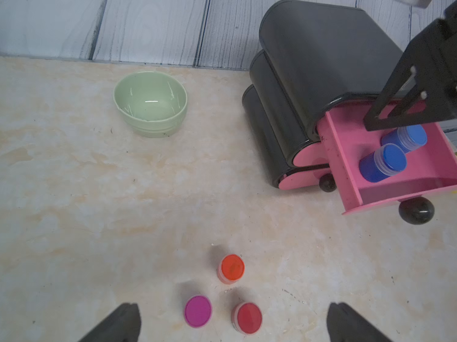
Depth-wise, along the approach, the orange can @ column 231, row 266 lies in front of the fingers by 12.9 cm.
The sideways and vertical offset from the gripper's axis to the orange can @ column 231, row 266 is 0.7 cm right and 10.8 cm down.
